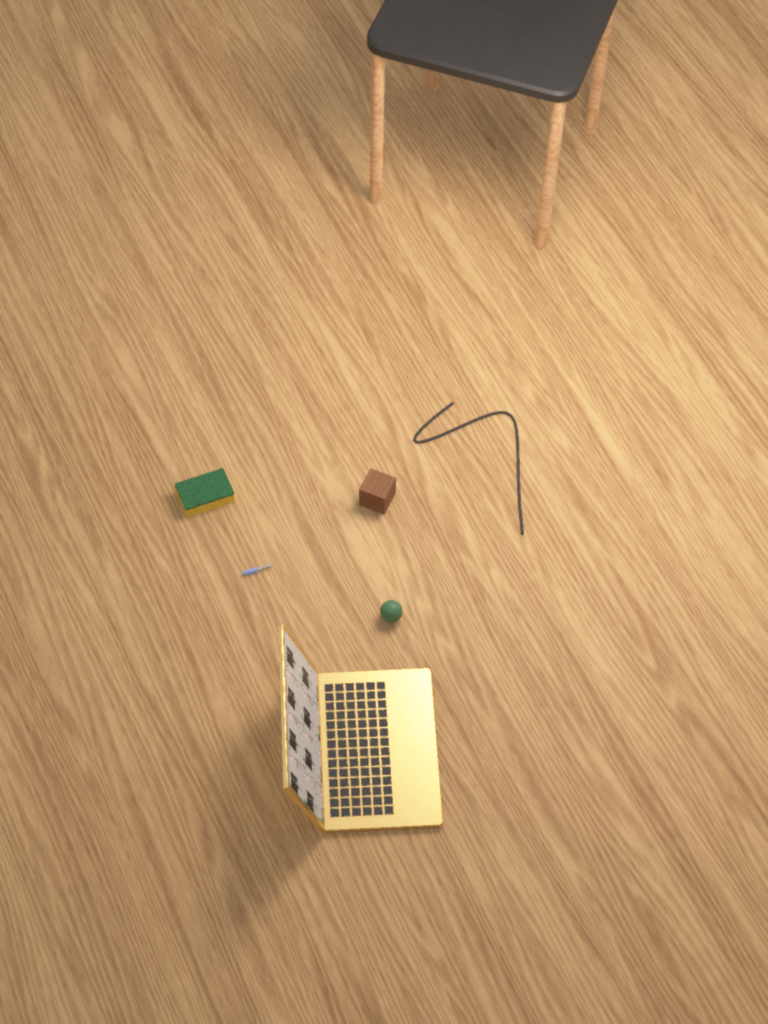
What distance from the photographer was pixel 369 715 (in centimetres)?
330.0

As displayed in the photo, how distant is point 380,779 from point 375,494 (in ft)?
1.909

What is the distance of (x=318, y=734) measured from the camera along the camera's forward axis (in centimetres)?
326.1

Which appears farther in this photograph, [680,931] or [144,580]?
[144,580]

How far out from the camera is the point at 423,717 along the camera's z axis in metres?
3.300

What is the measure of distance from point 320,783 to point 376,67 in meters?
1.451

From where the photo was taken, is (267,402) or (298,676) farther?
(267,402)

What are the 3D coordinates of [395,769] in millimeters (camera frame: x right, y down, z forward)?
(20, 457, 3243)

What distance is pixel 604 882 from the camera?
3143 mm

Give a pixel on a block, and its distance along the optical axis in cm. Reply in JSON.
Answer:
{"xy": [377, 491], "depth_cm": 352.0}

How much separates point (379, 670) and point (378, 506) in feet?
1.166

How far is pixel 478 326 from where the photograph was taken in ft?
12.539

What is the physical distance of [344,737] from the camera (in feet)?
10.744

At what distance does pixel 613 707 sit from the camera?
10.928ft

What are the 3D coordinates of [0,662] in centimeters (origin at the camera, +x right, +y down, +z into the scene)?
(-70.6, 27.7, 336.4)

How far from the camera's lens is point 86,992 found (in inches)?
119.02

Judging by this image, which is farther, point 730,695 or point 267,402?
point 267,402

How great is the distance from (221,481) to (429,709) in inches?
24.71
